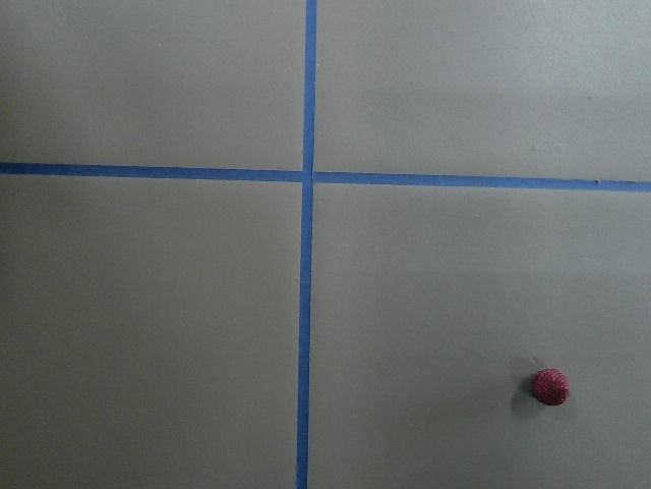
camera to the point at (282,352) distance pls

40.9 cm.

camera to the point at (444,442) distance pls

41.4 cm.

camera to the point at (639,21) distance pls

44.1 cm.

